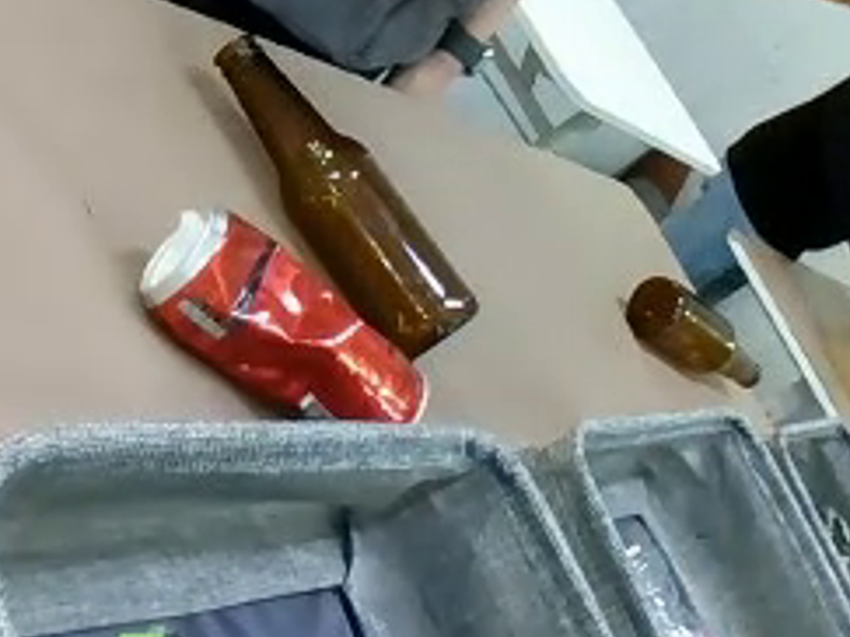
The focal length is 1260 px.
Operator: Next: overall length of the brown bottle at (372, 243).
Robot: approx. 0.197 m
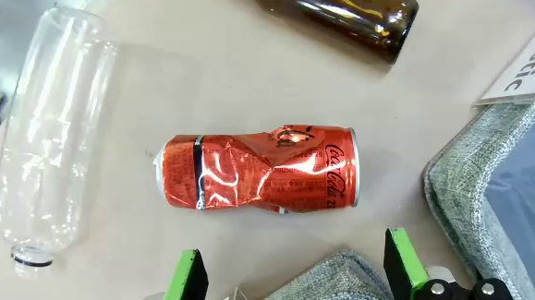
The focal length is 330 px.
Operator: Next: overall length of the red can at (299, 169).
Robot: approx. 0.127 m
